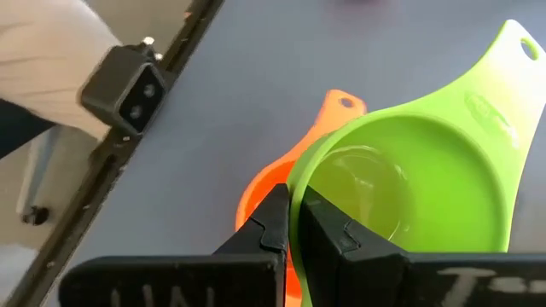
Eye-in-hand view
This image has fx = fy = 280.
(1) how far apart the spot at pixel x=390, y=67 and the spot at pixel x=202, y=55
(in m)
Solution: 0.173m
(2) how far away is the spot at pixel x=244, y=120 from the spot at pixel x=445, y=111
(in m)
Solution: 0.151m
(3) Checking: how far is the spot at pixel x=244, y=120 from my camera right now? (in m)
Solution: 0.232m
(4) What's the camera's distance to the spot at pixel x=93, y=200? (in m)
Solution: 0.207m
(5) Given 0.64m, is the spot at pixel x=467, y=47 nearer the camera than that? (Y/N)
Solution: Y
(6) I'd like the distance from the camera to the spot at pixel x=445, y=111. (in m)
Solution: 0.113m
